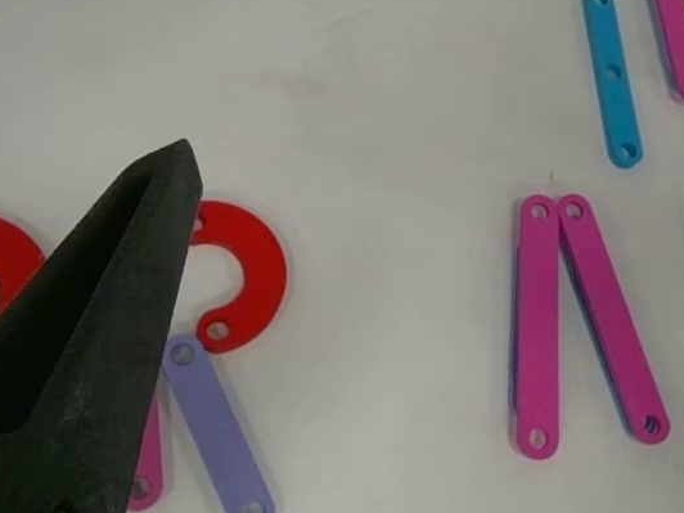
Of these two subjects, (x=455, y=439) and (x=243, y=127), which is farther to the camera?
(x=243, y=127)

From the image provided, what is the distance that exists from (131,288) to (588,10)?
432mm

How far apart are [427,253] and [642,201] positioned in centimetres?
13.0

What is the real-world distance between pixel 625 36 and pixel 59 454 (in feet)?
1.519

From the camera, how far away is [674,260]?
1.404 ft

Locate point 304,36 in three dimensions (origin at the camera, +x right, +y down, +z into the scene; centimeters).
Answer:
(-1.8, -11.4, 42.9)

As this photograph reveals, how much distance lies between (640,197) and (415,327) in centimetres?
15.2

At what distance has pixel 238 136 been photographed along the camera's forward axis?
0.404m

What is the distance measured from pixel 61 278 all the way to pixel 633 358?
0.348 meters

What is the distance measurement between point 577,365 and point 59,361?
1.134ft

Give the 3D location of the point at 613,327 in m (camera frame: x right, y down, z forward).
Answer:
(0.134, 0.035, 0.397)

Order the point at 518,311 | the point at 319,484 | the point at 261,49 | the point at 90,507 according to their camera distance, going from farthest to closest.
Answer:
the point at 261,49 > the point at 518,311 > the point at 319,484 > the point at 90,507

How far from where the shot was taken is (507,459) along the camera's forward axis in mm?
377

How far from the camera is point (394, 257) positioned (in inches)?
15.70

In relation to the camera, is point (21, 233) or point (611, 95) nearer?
point (21, 233)

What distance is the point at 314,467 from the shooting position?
1.184 ft

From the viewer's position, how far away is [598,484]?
15.00 inches

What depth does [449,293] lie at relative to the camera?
398mm

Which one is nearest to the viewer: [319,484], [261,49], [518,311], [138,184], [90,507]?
[90,507]

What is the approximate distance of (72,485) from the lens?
0.273 ft

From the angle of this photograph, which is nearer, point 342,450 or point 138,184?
point 138,184

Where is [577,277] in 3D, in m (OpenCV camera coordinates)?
(0.118, 0.010, 0.404)

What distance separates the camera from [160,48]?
1.351 ft
